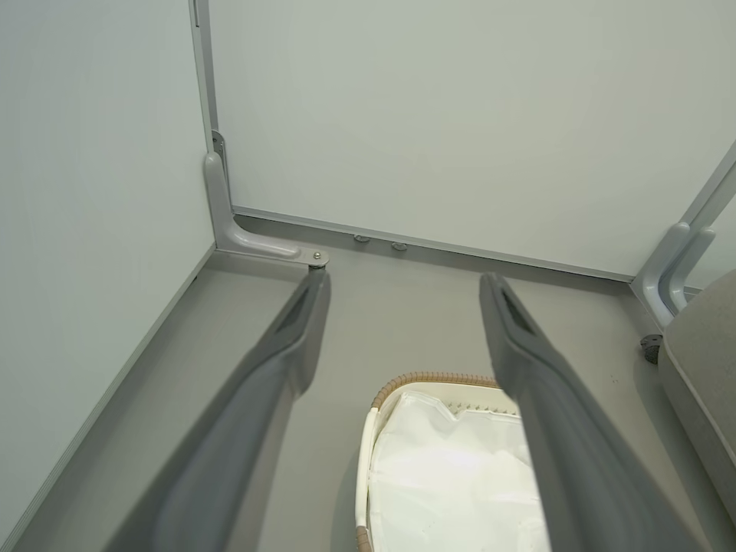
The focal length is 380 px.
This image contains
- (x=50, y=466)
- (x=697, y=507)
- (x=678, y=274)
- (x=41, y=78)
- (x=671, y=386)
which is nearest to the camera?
(x=41, y=78)

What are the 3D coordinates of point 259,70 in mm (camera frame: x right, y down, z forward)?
(-182, -349, 627)

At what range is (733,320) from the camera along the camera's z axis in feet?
1.622

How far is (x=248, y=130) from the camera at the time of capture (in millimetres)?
696

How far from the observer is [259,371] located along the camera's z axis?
77mm

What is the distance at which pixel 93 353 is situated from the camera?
17.11 inches

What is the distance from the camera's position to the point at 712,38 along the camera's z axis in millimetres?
519

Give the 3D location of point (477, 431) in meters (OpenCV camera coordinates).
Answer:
(0.150, 0.211, 0.501)

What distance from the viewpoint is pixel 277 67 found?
62.1 cm

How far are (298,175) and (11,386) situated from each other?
1.764 feet

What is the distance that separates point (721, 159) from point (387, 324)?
712 mm

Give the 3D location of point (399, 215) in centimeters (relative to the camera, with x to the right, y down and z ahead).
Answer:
(7.0, -12.9, 78.2)

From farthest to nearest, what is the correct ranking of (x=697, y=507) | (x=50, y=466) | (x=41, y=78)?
(x=697, y=507) > (x=50, y=466) > (x=41, y=78)

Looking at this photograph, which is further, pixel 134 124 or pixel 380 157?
pixel 380 157

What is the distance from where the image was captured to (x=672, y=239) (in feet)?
2.429

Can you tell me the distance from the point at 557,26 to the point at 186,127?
58.0cm

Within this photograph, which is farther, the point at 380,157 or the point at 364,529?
the point at 380,157

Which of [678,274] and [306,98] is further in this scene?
[678,274]

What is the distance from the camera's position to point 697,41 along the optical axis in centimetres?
52.5

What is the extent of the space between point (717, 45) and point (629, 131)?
17.6 cm

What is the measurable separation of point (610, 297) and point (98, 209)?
1.005 m

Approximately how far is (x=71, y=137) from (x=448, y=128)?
54.2cm

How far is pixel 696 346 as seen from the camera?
549mm
